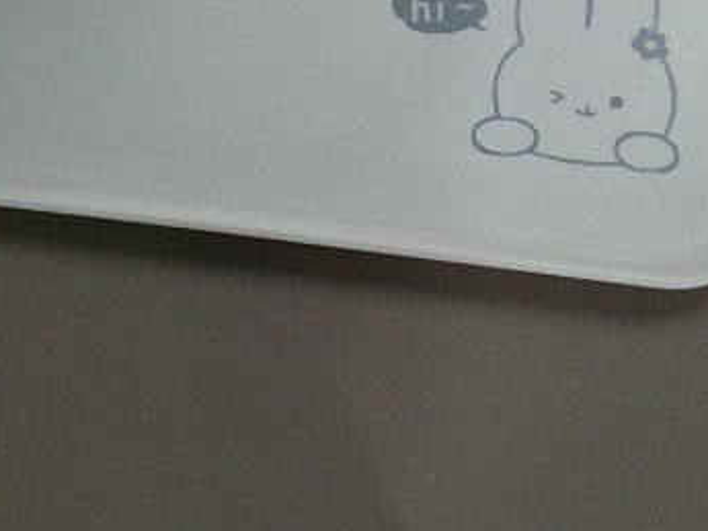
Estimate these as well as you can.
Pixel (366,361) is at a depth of 27.3 centimetres.
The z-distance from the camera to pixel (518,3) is 29.2 centimetres.
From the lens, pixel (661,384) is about 27.2 centimetres away.
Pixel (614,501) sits 26.6 centimetres from the camera.
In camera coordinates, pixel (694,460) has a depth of 26.8 centimetres.
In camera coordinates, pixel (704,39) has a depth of 29.0 centimetres.
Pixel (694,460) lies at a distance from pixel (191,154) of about 16.9 centimetres.
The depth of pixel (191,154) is 28.3 centimetres.
